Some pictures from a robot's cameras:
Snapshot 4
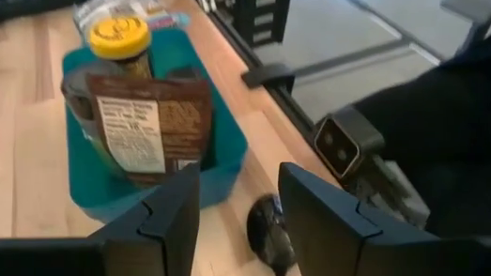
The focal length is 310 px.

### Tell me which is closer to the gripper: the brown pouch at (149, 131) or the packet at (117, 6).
The brown pouch

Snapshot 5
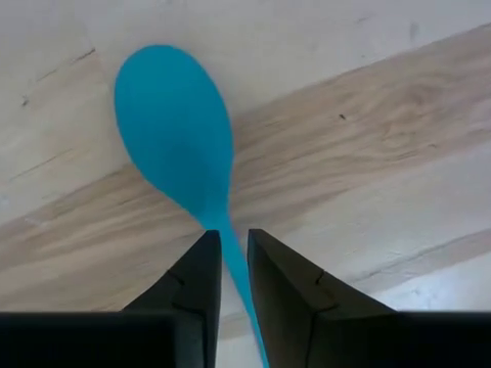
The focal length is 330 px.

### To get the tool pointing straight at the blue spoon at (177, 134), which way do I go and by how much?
Left: 2.1 cm, then up: 3.2 cm

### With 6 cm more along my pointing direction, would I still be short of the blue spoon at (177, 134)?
No

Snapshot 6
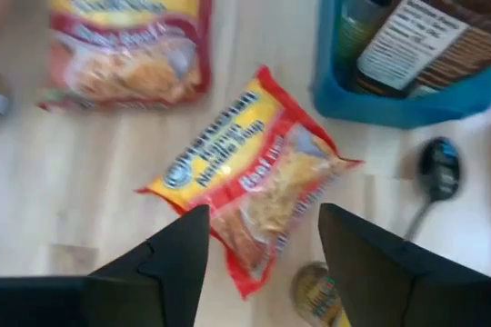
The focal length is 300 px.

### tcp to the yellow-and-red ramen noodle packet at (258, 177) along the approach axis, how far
10.3 cm

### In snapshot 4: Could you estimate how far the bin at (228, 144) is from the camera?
23.7 cm

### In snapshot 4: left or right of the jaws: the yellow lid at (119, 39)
Left

